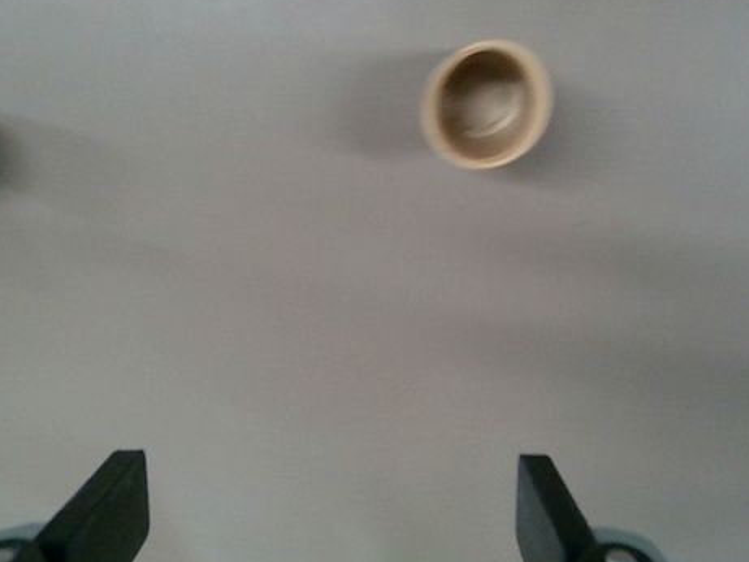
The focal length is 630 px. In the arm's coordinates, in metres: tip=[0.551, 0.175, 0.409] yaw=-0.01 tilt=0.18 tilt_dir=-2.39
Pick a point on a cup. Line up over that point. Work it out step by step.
Cup: pixel (486, 106)
Going straight down, the gripper lands at: (422, 197)
Offset right in the image ≈ 0.054 m
Offset up in the image ≈ 0.081 m
Image right, in the arm's axes = (cos(yaw), sin(yaw)) = (cos(-0.01), sin(-0.01)) = (1.000, -0.010)
Image up, in the arm's axes = (-sin(yaw), cos(yaw)) = (0.010, 1.000)
Move = offset right × image right + offset up × image up = 0.054 × (1.000, -0.010) + 0.081 × (0.010, 1.000) = (0.055, 0.080) m
New position = tip + move = (0.551, 0.175) + (0.055, 0.080) = (0.606, 0.255) m
Distance to move = √(0.055² + 0.080²) = 0.097 m
Lined up already (within 0.02 m)? 0.097 ≥ 0.02, so no
